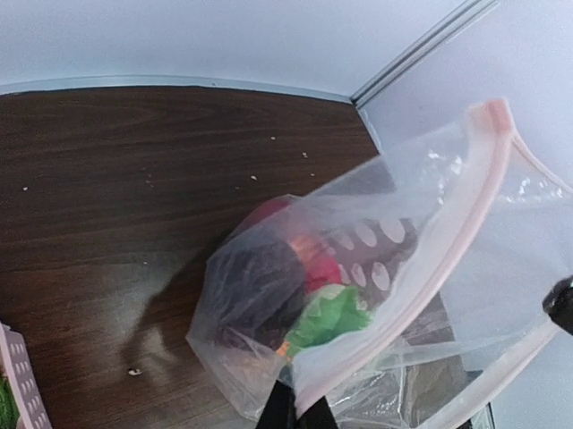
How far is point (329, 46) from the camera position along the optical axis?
0.461 meters

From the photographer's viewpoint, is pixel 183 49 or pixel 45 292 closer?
pixel 45 292

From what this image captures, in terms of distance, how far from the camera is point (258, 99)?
458 mm

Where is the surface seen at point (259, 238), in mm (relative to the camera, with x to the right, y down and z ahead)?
(-40, 16, 339)

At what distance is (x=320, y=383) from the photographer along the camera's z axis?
77 millimetres

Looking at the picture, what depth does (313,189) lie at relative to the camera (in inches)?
17.67

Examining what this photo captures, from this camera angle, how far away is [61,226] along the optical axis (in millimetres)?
234

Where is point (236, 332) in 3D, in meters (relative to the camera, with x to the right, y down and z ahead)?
(-0.055, 0.105, 0.273)

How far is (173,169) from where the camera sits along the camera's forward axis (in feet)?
1.083

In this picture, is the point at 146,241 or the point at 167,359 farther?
the point at 146,241

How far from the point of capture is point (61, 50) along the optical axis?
246 millimetres

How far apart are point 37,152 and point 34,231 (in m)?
0.092

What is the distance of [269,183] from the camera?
0.404 meters

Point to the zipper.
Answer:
[427,268]

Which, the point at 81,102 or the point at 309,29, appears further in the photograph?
the point at 309,29

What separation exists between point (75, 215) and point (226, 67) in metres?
0.315

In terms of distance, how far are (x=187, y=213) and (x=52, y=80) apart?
26.2 cm

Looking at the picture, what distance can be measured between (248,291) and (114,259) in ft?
0.459
